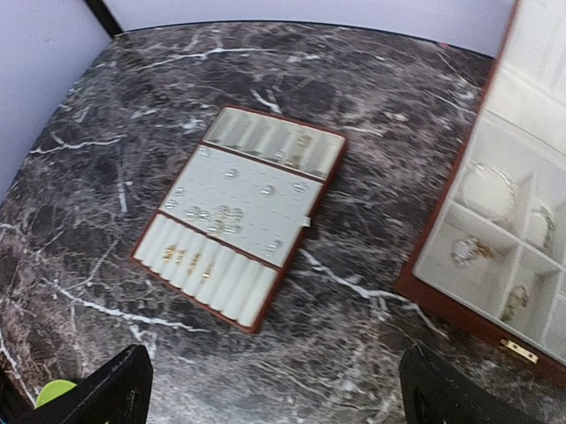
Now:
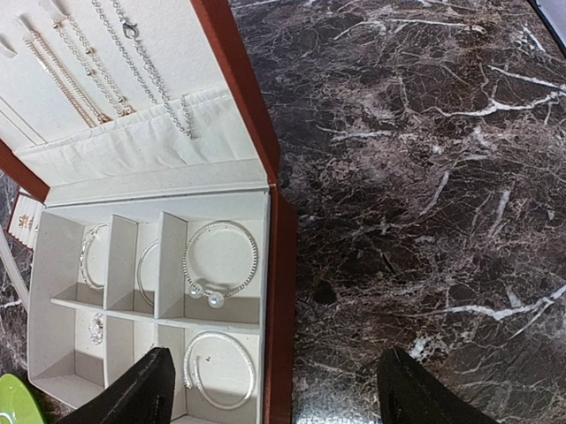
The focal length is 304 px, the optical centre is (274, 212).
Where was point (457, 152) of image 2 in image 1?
out of view
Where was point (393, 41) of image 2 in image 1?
out of view
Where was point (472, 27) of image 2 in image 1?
out of view
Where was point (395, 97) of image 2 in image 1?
out of view
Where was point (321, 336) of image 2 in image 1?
out of view
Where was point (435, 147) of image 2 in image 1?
out of view
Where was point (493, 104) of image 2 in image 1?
out of view
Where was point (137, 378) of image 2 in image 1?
on the gripper
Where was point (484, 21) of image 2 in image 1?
out of view
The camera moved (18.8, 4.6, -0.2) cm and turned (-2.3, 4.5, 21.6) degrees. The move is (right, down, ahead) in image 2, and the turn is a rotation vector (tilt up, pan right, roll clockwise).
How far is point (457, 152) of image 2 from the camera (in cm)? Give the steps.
In image 1: out of view, so can't triangulate
Depth: about 20.5 cm
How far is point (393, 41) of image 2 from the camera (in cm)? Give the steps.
In image 1: out of view, so can't triangulate
Depth: about 24.6 cm
